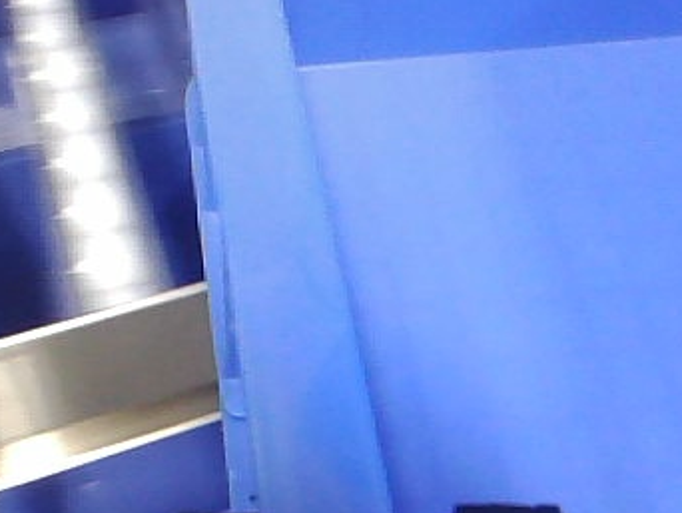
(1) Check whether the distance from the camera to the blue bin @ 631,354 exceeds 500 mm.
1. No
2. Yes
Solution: 1.
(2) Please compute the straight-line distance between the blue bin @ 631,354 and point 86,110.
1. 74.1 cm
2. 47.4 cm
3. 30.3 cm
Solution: 3.
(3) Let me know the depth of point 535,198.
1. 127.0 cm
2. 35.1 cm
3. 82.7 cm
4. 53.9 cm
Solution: 2.
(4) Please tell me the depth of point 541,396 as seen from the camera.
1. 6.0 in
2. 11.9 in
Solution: 2.
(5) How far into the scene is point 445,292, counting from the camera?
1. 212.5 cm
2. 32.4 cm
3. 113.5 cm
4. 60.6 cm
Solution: 2.
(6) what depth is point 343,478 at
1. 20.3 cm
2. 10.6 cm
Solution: 2.
